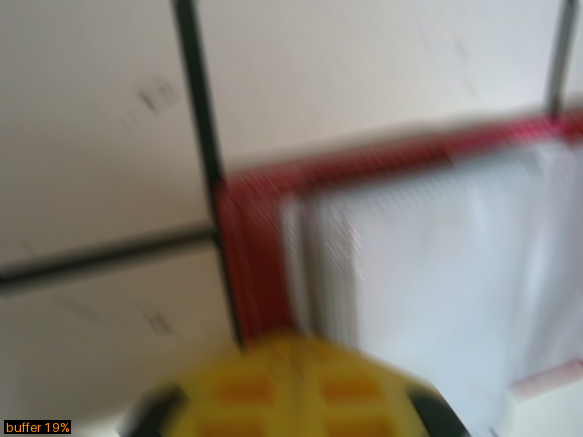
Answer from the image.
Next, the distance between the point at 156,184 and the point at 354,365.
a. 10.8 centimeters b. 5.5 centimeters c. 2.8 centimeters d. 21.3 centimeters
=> b.
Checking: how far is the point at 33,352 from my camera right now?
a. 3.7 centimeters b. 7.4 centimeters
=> b.
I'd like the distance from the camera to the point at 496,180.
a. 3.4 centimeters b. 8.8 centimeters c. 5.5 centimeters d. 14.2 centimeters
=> b.
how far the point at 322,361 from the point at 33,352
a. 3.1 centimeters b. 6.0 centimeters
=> b.
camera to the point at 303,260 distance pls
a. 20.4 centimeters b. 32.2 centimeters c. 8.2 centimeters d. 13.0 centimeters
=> c.
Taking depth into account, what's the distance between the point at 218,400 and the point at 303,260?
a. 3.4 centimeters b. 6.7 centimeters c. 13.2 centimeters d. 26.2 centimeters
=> a.
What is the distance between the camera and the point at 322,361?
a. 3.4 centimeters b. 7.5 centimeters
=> b.
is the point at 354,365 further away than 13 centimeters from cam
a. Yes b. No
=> b.
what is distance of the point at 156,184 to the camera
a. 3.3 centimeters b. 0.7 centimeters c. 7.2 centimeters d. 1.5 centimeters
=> c.
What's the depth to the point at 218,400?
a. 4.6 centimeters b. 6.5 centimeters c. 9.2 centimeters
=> b.
